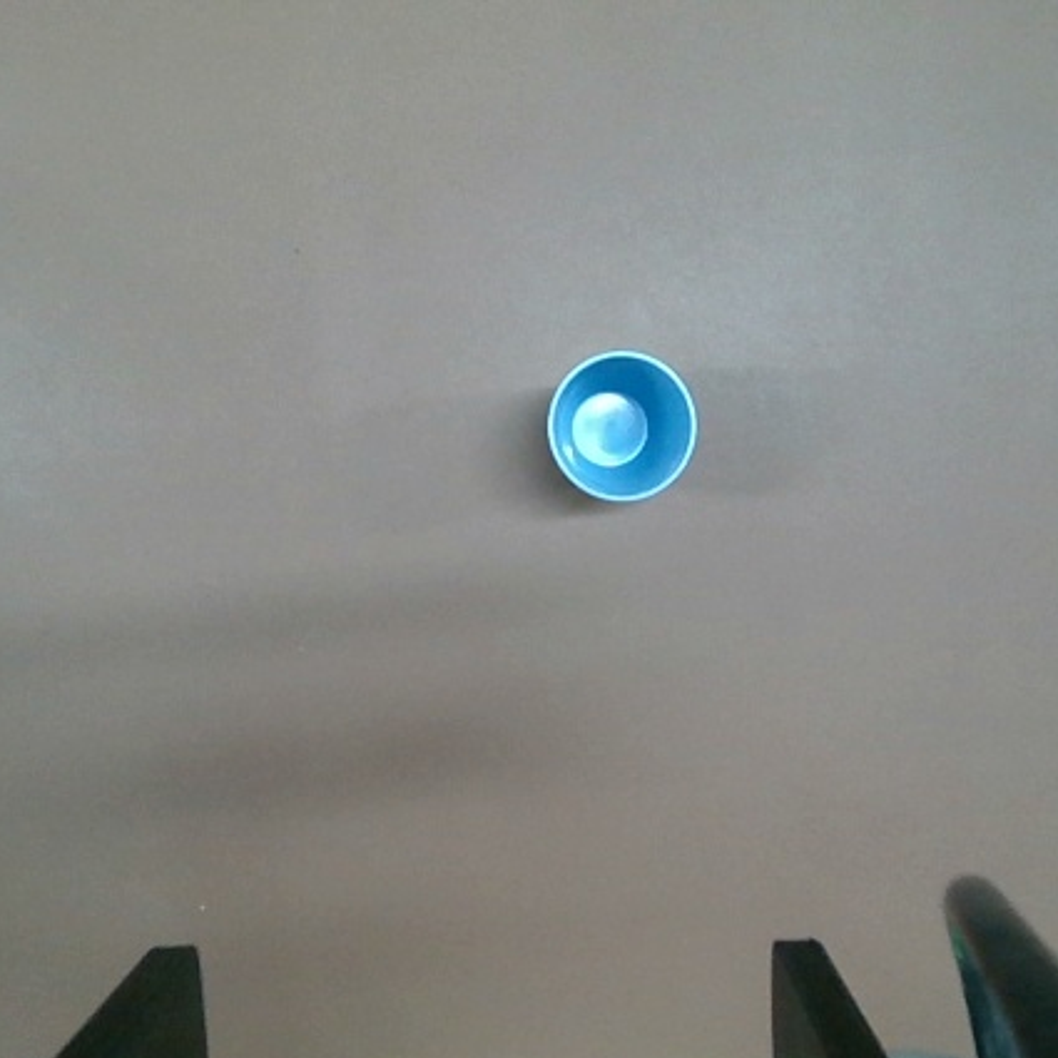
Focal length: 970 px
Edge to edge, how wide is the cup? 3.4 inches
